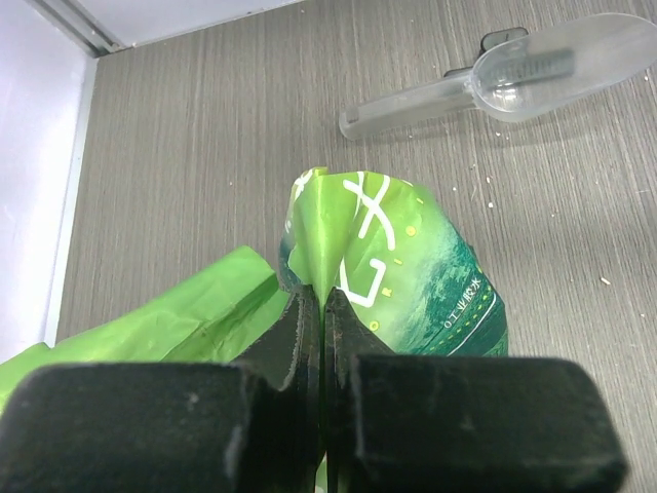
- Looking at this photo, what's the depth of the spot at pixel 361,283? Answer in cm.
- about 15.5 cm
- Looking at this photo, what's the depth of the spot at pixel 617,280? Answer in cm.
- about 27.7 cm
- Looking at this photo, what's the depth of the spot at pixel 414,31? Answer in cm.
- about 37.6 cm
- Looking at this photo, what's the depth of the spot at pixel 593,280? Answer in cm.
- about 28.1 cm
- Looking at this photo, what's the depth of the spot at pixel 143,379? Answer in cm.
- about 3.3 cm
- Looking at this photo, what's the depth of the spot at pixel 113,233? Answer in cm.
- about 41.3 cm
